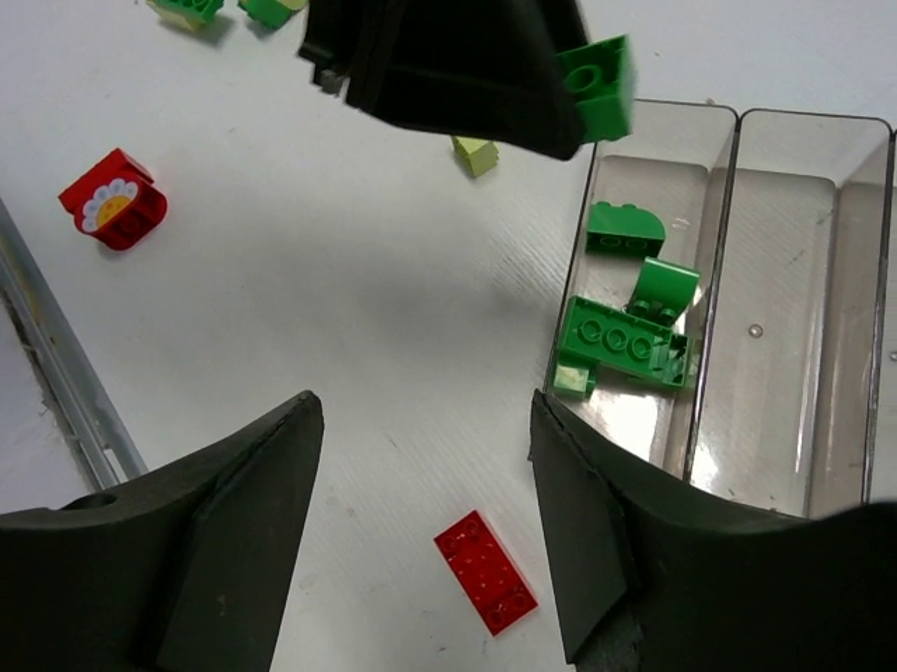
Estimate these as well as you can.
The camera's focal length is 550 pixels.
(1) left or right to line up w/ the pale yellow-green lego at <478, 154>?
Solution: Right.
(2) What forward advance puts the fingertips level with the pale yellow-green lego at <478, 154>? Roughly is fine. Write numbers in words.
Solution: Twenty-six centimetres.
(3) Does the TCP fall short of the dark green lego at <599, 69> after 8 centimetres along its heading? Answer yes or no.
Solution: Yes.
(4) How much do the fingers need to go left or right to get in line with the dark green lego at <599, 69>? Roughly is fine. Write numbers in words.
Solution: Six centimetres to the right.
